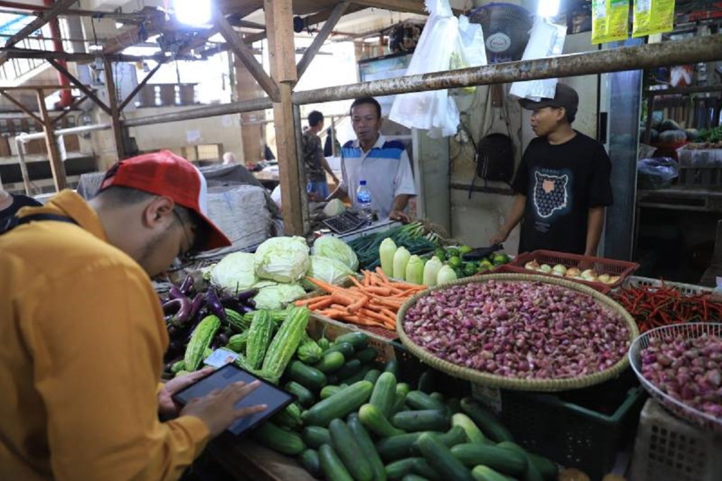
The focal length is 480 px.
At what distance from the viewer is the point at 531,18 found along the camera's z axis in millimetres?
4598

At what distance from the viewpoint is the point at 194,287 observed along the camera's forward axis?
11.5 ft

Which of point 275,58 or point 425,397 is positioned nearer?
point 425,397

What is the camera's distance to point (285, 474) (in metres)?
1.75

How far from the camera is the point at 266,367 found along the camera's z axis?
2.20 m

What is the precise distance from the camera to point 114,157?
11.6 m

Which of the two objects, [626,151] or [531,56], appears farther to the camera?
[626,151]

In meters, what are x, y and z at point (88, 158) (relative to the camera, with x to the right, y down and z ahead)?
(-6.62, -2.00, 11.79)

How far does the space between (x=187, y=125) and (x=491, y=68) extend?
12.0 metres

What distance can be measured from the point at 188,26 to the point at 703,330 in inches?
195

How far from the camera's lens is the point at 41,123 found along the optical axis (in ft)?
25.4

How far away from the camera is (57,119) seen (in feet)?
25.4

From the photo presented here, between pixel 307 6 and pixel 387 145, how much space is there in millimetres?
1592

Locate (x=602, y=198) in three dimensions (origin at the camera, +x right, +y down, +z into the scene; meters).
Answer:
(1.76, -0.31, 3.54)

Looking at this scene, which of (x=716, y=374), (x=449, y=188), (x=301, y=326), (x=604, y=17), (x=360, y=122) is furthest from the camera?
(x=449, y=188)

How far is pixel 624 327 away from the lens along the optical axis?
202cm

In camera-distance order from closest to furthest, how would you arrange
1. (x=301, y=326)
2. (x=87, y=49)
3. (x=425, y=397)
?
(x=425, y=397)
(x=301, y=326)
(x=87, y=49)

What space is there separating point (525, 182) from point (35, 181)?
1161 cm

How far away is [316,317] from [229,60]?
42.3ft

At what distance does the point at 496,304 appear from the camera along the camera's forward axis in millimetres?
2254

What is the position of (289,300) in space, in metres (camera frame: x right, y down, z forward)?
(-0.46, 0.39, 3.11)

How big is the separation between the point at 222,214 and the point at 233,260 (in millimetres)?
847

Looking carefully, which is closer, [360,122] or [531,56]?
[531,56]
